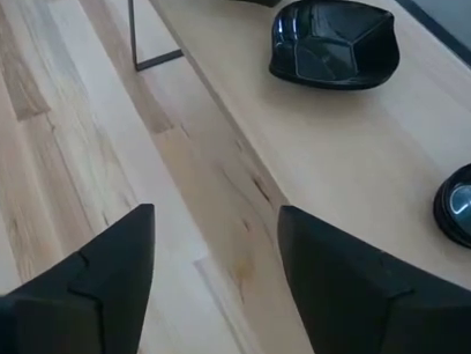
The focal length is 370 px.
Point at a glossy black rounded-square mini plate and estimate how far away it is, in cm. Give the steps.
Position in the image: (336, 50)
Opposite edges: (273, 39), (398, 50)
Size in the image = √((398 − 273)² + (50 − 39)²) = 125 px
Actual size ≈ 8.9 cm
Depth = focal length × actual size ÷ size in the image = 370 × 8.9 ÷ 125 = 26.3 cm
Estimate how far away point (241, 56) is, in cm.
29.3
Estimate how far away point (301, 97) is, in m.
0.275
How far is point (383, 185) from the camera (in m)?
0.241
